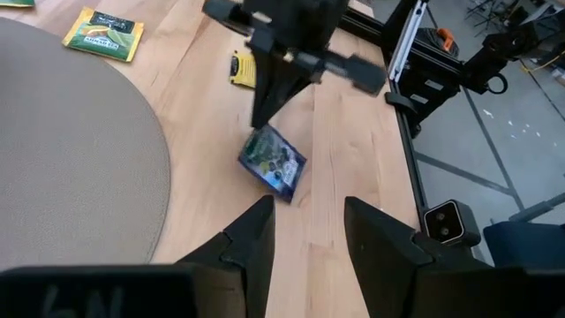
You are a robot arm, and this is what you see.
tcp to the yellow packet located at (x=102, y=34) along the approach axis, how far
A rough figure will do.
10 inches.
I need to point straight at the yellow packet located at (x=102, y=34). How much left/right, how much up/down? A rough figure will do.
9 inches left, 3 inches up.
